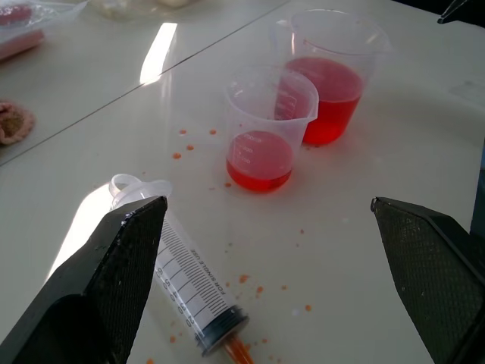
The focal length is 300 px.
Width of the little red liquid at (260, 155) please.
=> 2.3 inches
